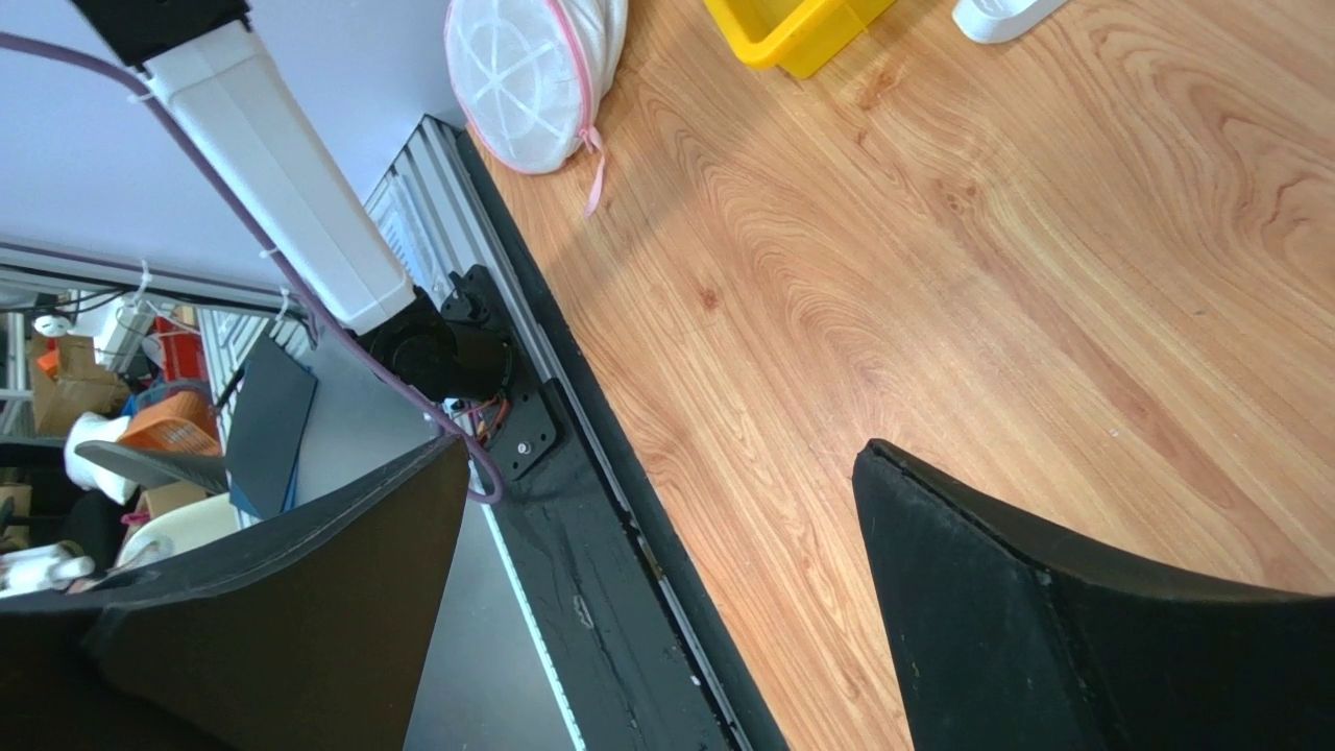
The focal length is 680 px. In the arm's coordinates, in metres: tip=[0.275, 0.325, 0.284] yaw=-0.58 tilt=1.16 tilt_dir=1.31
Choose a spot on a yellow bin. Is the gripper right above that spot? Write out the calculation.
Yellow bin: pixel (780, 32)
Where the gripper would land: (950, 473)
Gap right in the picture ≈ -0.057 m
Gap up in the picture ≈ 0.251 m
Picture right, in the arm's axes = (cos(yaw), sin(yaw)) = (cos(-0.58), sin(-0.58)) = (0.836, -0.548)
Picture up, in the arm's axes = (-sin(yaw), cos(yaw)) = (0.548, 0.836)
Move = gap right × picture right + gap up × picture up = -0.057 × (0.836, -0.548) + 0.251 × (0.548, 0.836) = (0.090, 0.241) m
Target = tip + move = (0.275, 0.325) + (0.090, 0.241) = (0.365, 0.566) m
Distance to move = √(0.090² + 0.241²) = 0.257 m
Lined up (within 0.02 m)? 0.257 ≥ 0.02, so no
